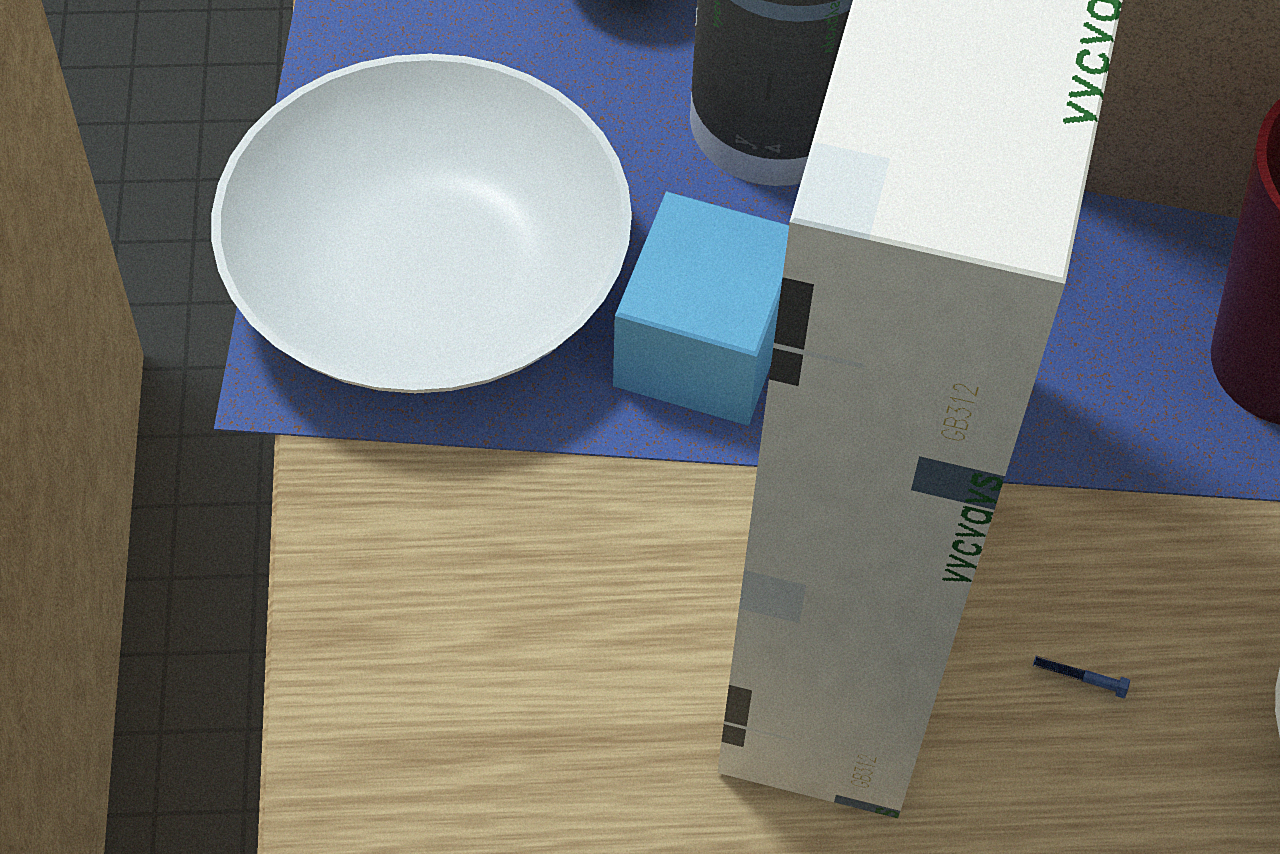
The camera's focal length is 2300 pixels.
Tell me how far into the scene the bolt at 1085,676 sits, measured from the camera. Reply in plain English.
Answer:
I'd estimate 714mm.
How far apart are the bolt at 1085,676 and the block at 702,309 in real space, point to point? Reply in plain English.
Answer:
About 167mm apart.
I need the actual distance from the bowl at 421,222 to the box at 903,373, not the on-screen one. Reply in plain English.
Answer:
Close to 338mm.
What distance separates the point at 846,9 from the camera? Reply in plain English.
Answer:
The point at 846,9 sits about 746mm away.
